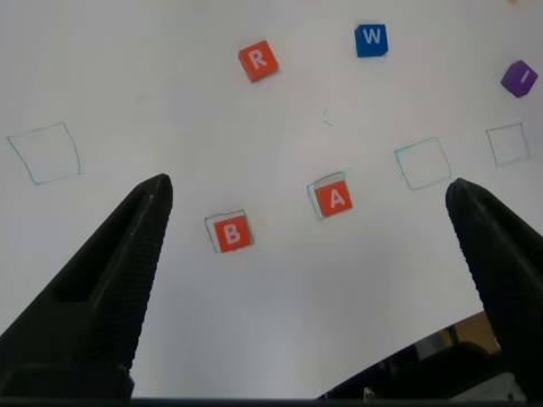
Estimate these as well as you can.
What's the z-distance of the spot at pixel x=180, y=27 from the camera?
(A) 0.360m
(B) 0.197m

A

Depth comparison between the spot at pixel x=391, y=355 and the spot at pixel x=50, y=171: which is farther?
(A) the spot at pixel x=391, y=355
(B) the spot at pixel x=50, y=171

A

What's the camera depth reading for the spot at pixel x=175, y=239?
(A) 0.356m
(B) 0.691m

A

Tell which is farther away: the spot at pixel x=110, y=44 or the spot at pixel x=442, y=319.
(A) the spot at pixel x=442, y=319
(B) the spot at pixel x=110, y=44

A

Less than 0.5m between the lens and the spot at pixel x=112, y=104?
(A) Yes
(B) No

A

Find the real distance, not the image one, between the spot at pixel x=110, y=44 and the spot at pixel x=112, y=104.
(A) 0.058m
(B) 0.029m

A

